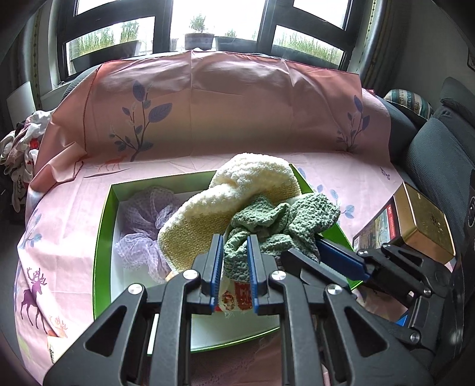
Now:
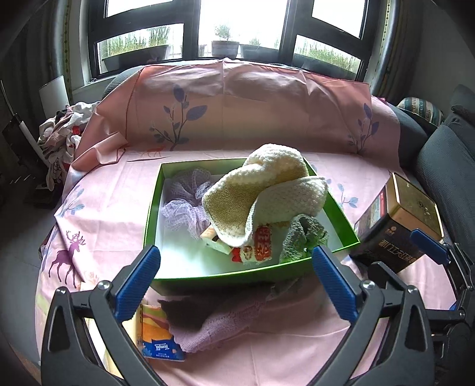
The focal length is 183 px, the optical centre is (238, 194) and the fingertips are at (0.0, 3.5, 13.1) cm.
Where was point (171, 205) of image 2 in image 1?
[126, 241]
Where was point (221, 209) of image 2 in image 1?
[184, 251]
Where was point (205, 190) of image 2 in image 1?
[167, 217]
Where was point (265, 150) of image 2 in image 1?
[239, 163]
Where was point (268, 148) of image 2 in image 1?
[242, 160]
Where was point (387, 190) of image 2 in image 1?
[397, 205]
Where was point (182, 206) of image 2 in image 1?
[139, 242]
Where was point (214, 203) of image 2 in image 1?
[173, 243]
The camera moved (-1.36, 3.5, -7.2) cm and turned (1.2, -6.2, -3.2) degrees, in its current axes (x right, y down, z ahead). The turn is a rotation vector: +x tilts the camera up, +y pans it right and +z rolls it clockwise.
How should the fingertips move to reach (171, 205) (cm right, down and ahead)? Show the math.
Match in image 1: (126, 241)
Lens distortion: too large to triangulate
Estimated depth ~ 26.4 cm
Right of the camera ~ -10.2 cm
Down from the camera ~ 1.6 cm
Offset = (right, down, depth) - fingertips = (-10.2, 1.6, 26.4) - (0.0, 3.5, 13.1) = (-10.2, -1.9, 13.3) cm
Between the fingers? no
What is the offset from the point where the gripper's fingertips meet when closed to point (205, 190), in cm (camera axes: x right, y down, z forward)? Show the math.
Match in image 1: (167, 217)
Lens distortion: small
Without the rotation = (167, 217) rotated by (-1.2, 6.2, 3.2) degrees = (188, 217)
Disparity in y = 217 - 190 = 27 px
Pixels from centre = 217 - 194 = 23 px
Depth = (focal length * move down - pixels from centre * move ahead) / disparity = (183 * 3.5 - 23 * (-7.2)) / 27 = (640.5 - (-165.6)) / 27 = 806.1 / 27 = 29.9 cm
Right of the camera = (x - centre x) * depth / focal length = (205 - 238) * 29.9 / 183 = -5.4 cm
Down from the camera = (y - centre y) * depth / focal length = (190 - 194) * 29.9 / 183 = -0.7 cm
Offset = (right, down, depth) - fingertips = (-5.4, -0.7, 29.9) - (0.0, 3.5, 13.1) = (-5.4, -4.2, 16.8) cm
Between the fingers? no
